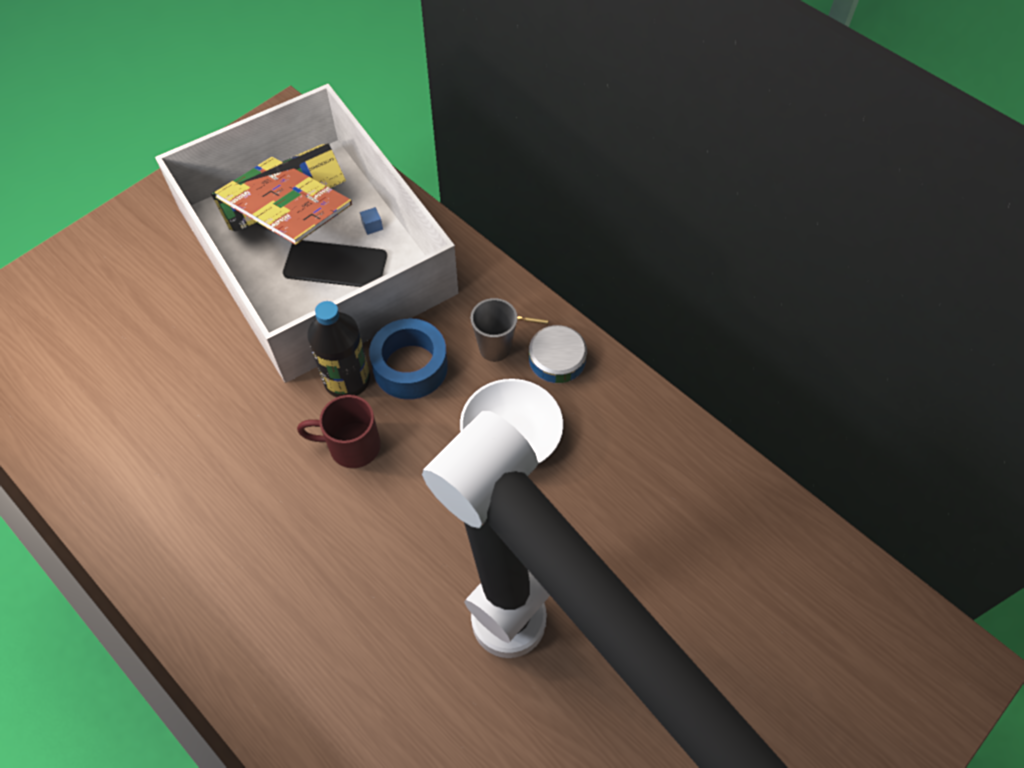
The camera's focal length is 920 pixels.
[INFO] farther item, the surface at x=410, y=183 vs the can at x=557, y=354: surface at x=410, y=183
[INFO] est. distance the can at x=557, y=354 to the mug at x=346, y=426 (metres): 0.32
[INFO] the surface at x=366, y=195 camera depth (metres): 1.55
[INFO] measured depth of the phone at x=334, y=263 (metres): 1.46
[INFO] the book at x=284, y=201 z distance from camera (metres): 1.41
[INFO] farther target (the surface at x=698, y=344, the mug at x=346, y=426): surface at x=698, y=344
[INFO] greater camera distance (the surface at x=959, y=223, the surface at x=276, y=285): surface at x=276, y=285
